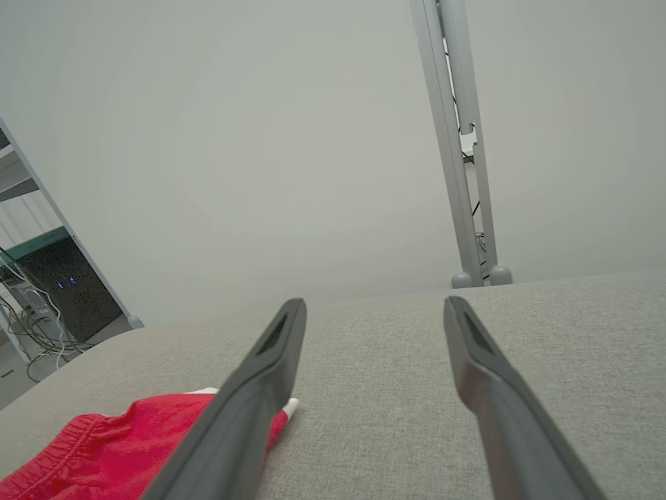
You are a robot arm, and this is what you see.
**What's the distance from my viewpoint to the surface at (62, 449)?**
0.234 metres

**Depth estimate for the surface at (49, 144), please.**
0.846 metres

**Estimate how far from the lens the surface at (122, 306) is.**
1.020 metres

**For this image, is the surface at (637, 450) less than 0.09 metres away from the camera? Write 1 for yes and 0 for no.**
0

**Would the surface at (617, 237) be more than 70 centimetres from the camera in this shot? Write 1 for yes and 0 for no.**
0

